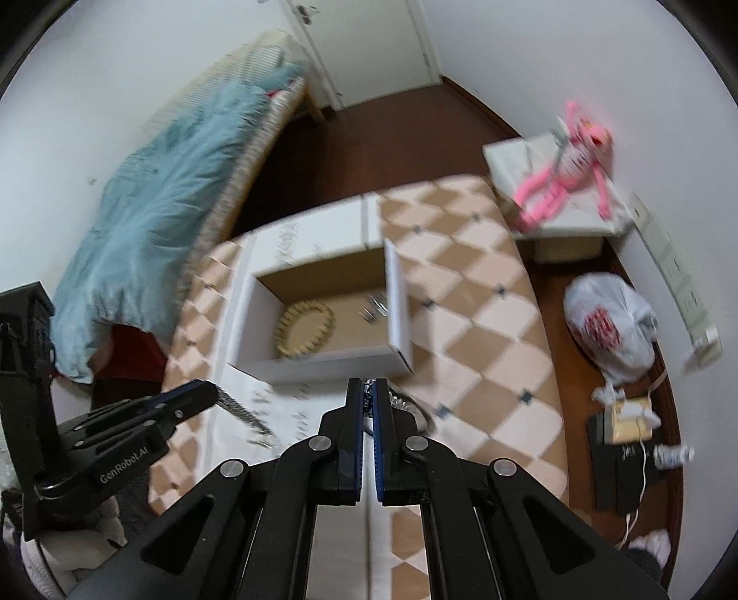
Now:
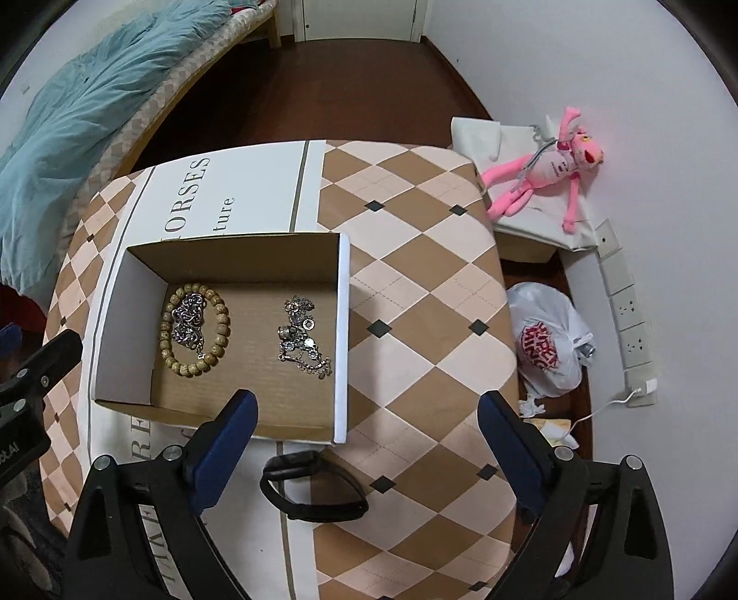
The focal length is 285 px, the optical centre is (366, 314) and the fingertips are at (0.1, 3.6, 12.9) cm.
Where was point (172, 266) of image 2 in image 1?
[286, 289]
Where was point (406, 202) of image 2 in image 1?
[437, 221]
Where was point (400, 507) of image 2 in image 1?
[459, 430]
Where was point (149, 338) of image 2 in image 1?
[271, 341]
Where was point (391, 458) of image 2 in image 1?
[448, 391]
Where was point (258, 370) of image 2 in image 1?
[349, 345]
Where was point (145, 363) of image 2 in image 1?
[269, 357]
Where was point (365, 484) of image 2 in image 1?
[430, 412]
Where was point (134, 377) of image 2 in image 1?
[263, 365]
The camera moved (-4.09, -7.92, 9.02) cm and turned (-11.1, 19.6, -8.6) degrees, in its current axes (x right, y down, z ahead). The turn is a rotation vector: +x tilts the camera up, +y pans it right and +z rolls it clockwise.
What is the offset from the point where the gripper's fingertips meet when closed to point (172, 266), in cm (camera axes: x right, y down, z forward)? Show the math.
Match in image 1: (286, 289)
Lens distortion: too large to triangulate
Depth by eye ≈ 18.8 cm
Right of the camera ≈ -15.6 cm
Down from the camera ≈ -3.9 cm
From the fingertips = (right, down, depth) − fingertips = (-15.6, -3.9, 18.8) − (0.1, 3.6, 12.9) = (-15.7, -7.5, 5.9) cm
Between the fingers? no
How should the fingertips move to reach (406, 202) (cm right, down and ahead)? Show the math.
Match in image 1: (437, 221)
Lens distortion: too large to triangulate
Depth by eye ≈ 26.1 cm
Right of the camera ≈ 3.8 cm
Down from the camera ≈ -10.8 cm
From the fingertips = (right, down, depth) − fingertips = (3.8, -10.8, 26.1) − (0.1, 3.6, 12.9) = (3.7, -14.4, 13.2) cm
Between the fingers? no
